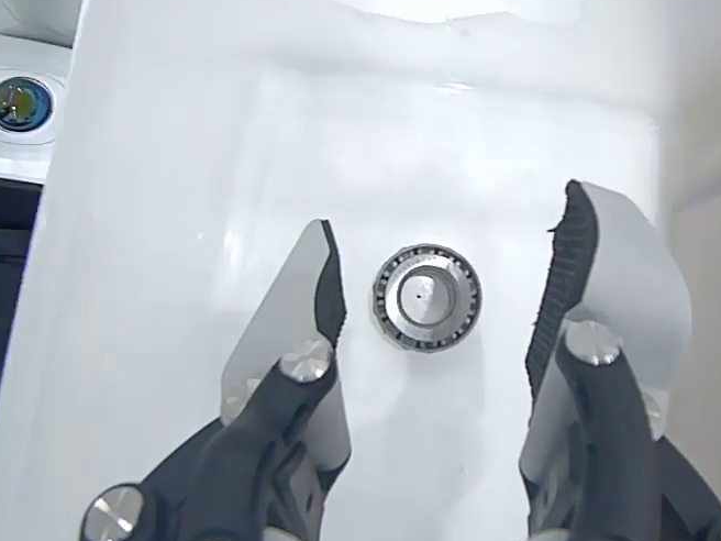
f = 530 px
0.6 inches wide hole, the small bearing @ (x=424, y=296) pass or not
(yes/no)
no
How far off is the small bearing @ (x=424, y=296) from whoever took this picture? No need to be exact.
approx. 8 inches
